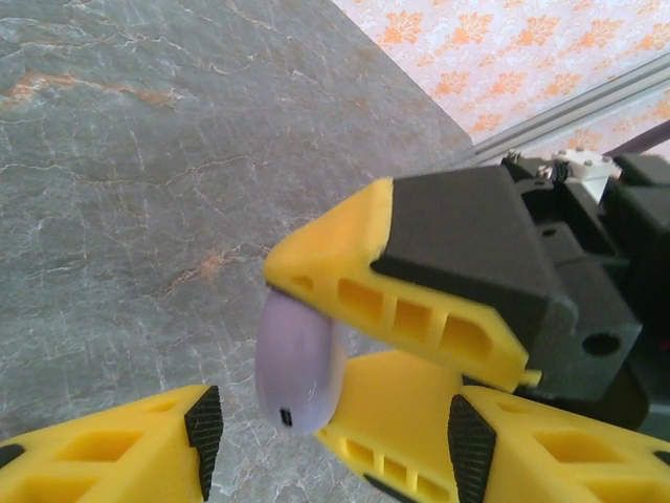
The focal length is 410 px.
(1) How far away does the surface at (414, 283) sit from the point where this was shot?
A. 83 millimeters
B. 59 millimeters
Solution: A
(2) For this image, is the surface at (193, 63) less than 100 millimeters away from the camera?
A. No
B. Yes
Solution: A
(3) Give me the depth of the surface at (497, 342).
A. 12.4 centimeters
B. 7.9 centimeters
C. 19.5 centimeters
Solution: B
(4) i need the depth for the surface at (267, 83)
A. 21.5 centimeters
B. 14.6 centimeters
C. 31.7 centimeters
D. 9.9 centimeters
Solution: C
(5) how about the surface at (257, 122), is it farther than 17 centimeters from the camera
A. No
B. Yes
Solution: B
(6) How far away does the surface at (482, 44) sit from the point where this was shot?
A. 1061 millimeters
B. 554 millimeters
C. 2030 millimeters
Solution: B
